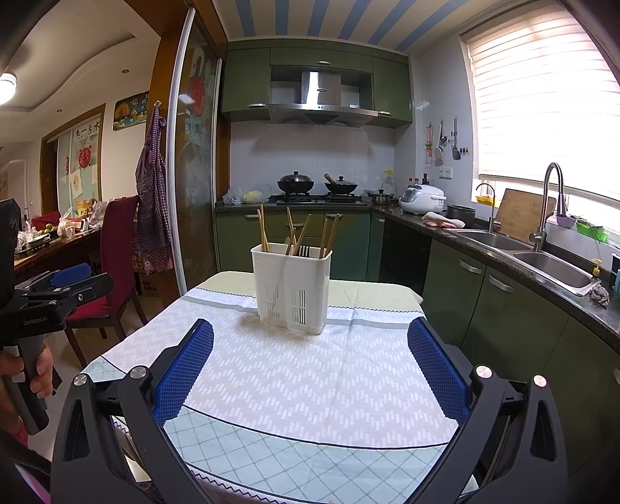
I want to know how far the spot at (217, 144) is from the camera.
175.5cm
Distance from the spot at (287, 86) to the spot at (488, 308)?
250.1cm
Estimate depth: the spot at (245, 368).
35.3cm
